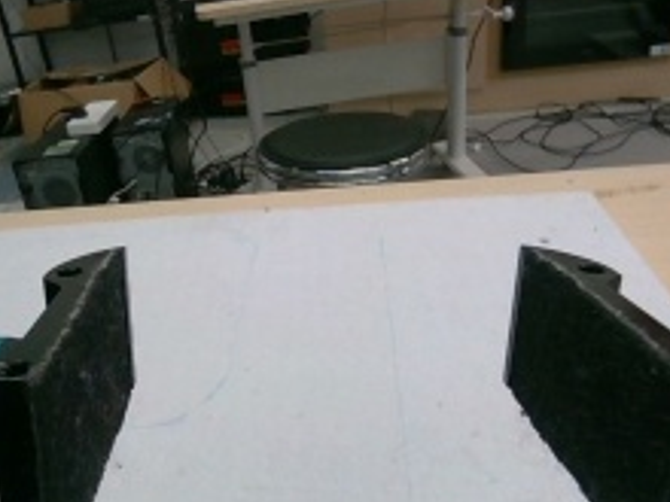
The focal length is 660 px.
Between the surface at 65,427 and the surface at 278,366, the nearer to the camera turns out to be the surface at 65,427.
Between the surface at 641,95 and the surface at 242,427, the nearer to the camera turns out to be the surface at 242,427.
Between the surface at 510,83 and the surface at 4,104, the nearer to the camera turns out to be the surface at 510,83.
The depth of the surface at 488,74 is two hundred seventy-two centimetres.
